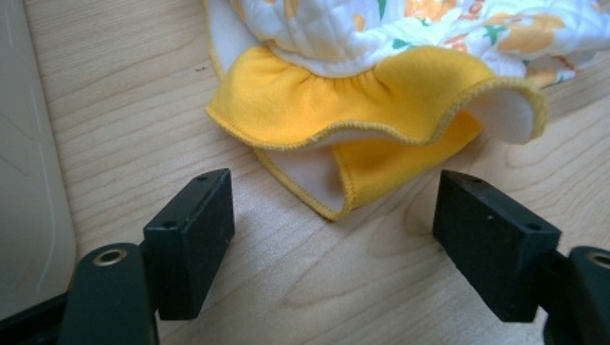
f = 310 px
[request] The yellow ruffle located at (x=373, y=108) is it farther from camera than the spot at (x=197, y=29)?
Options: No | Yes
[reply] No
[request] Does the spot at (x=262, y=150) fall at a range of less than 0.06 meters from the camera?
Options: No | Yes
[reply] No
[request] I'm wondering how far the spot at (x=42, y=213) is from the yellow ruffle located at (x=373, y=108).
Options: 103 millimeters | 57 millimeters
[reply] 103 millimeters
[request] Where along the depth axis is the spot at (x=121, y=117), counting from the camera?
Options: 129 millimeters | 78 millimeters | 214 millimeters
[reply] 129 millimeters
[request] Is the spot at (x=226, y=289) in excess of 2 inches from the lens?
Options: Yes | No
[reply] Yes
